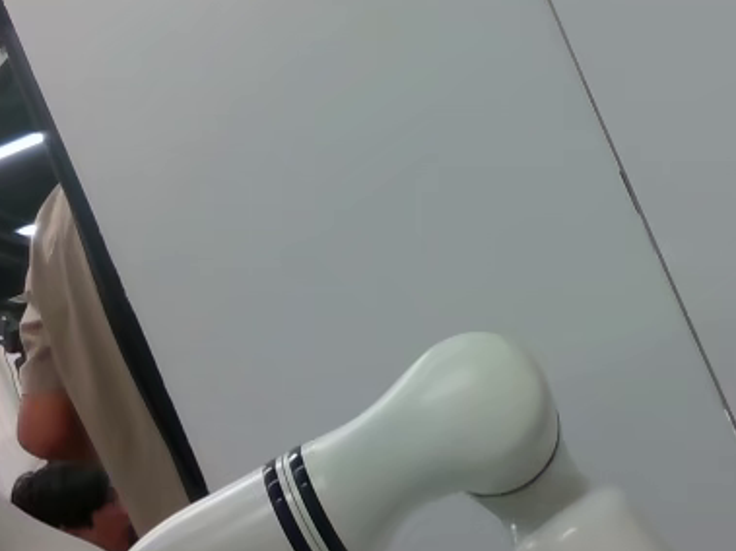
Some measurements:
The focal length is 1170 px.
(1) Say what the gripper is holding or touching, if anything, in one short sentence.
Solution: No gripper fingers or held object can be seen.
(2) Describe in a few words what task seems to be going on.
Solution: No clear task visible
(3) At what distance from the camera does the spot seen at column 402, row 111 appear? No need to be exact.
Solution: 38 inches
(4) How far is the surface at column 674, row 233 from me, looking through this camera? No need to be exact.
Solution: 36 inches
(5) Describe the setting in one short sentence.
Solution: A large, plain grey panel fills most of the view, with part of a person and some bright lights at the left edge.
